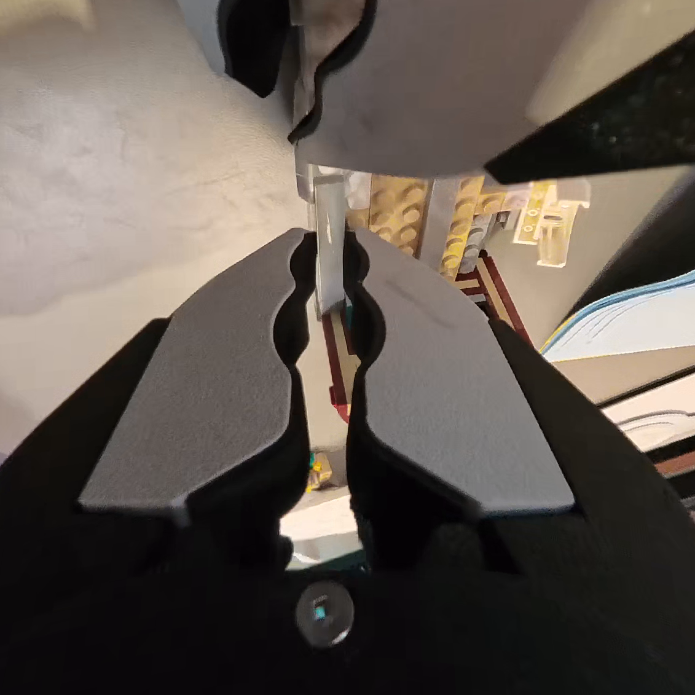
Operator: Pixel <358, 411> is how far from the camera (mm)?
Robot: The camera is 80 millimetres from pixel <358, 411>.
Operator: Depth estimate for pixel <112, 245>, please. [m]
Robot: 0.156 metres or so.
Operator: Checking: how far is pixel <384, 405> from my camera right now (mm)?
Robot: It's roughly 80 millimetres from the lens.
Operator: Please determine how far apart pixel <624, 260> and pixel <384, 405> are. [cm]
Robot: Approximately 18.5 centimetres.
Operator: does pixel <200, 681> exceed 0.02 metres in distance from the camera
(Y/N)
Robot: Y.
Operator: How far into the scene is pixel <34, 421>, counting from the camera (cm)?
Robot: I'd estimate 24.7 centimetres.
